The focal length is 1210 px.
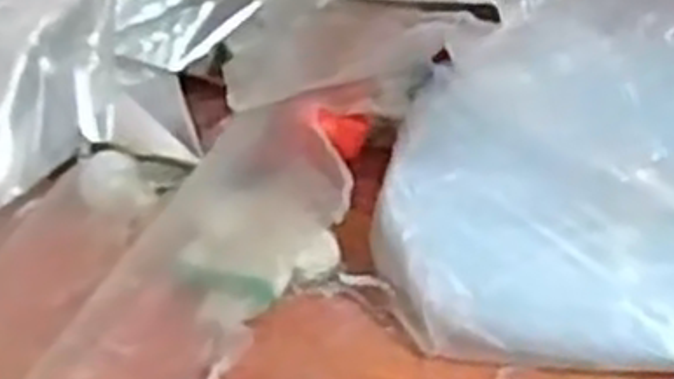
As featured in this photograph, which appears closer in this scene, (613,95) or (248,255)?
(613,95)

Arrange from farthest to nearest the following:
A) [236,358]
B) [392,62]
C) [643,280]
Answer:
1. [392,62]
2. [236,358]
3. [643,280]

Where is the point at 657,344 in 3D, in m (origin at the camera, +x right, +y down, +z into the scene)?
(0.151, 0.073, 0.564)

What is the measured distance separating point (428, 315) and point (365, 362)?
0.042 meters

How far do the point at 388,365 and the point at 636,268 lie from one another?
5.42 inches

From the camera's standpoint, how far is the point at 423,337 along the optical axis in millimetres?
629

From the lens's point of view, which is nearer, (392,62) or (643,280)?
(643,280)

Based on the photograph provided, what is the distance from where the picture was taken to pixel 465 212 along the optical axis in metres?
0.609

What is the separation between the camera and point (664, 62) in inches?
22.92

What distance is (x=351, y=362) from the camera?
62.7cm

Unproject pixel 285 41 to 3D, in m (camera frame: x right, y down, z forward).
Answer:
(-0.033, -0.096, 0.783)

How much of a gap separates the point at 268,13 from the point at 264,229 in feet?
0.602

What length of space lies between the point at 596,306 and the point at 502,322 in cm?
4.7

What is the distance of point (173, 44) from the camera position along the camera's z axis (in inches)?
33.95

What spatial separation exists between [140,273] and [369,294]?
0.415ft

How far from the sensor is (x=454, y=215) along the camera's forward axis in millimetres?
610

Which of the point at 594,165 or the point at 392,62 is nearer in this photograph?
the point at 594,165

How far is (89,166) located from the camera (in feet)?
2.521

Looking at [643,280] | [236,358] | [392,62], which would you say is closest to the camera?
[643,280]

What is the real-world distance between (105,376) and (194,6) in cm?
33.1

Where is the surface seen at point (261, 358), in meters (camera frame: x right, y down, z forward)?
(-0.039, 0.088, 0.632)

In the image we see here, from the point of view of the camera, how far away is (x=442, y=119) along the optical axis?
649mm

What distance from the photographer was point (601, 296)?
576 mm
